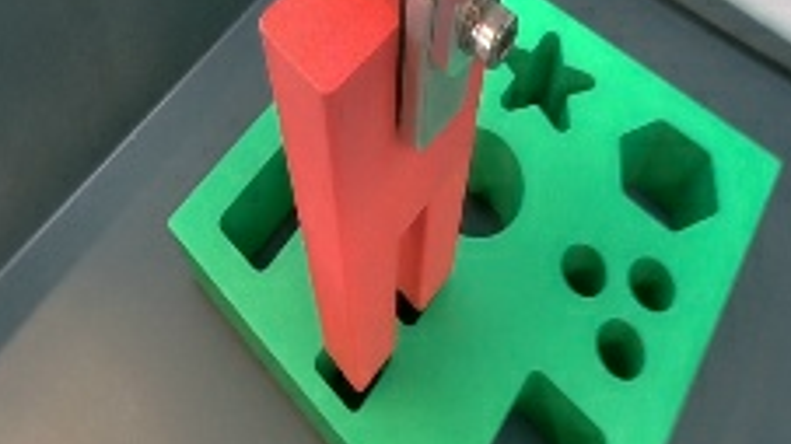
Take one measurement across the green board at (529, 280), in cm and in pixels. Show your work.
Actual span: about 24.3 cm
Opposite edges: (333, 442), (722, 122)
Apparent span = sqrt((722 - 333)^2 + (442 - 122)^2) = 504 px
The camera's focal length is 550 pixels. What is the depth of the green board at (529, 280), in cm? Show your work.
Distance = focal length * actual span / apparent span = 550 * 24.3 / 504 = 26.5 cm
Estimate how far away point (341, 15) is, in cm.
12.3
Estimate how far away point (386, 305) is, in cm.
21.2
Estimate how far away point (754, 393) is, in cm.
28.6
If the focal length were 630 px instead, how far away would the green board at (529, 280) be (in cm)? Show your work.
Distance = focal length * actual span / apparent span = 630 * 24.3 / 504 = 30.4 cm
